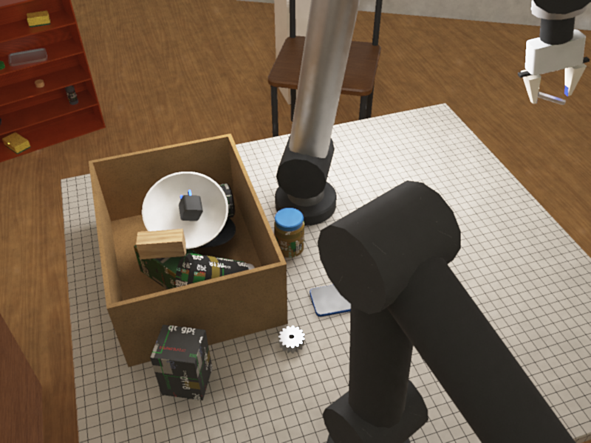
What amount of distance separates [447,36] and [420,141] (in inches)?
96.00

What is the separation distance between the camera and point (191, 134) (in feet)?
9.740

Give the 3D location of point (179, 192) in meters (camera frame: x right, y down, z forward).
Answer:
(-0.237, -0.059, 1.206)

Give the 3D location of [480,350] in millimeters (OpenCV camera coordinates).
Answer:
(179, 125, 572)

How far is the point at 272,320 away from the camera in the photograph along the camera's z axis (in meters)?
1.102

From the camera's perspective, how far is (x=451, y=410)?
996mm

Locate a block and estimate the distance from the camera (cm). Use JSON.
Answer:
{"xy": [161, 244], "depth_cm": 107.3}

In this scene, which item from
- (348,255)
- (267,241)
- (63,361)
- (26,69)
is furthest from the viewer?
(26,69)

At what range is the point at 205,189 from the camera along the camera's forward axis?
47.41 inches

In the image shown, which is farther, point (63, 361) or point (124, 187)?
point (63, 361)

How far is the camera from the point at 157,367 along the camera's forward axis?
3.140 feet

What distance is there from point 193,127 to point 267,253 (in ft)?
6.628

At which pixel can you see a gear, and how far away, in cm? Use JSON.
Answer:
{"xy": [291, 340], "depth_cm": 107.7}

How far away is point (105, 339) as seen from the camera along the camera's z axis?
1104 mm

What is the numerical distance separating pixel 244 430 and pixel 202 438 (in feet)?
0.223

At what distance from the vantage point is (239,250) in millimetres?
1261

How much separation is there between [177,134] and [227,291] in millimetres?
2094

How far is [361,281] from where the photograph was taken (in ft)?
1.937

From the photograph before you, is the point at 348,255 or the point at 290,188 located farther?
the point at 290,188
